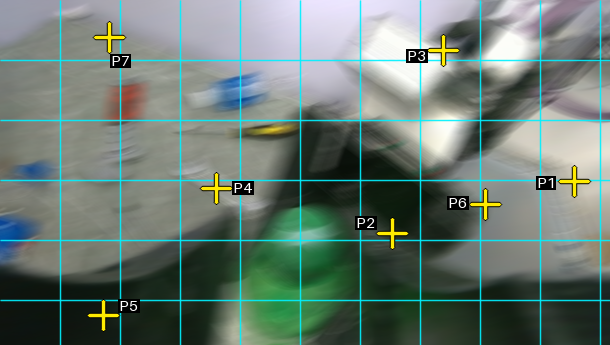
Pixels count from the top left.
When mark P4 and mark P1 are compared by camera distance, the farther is mark P1.
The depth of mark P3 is twelve centimetres.
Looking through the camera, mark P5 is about five centimetres away.
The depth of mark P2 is nineteen centimetres.
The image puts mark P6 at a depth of sixty-nine centimetres.
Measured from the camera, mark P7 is sixty-eight centimetres away.
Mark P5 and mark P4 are forty-nine centimetres apart.
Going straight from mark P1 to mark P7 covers one hundred twenty-eight centimetres.
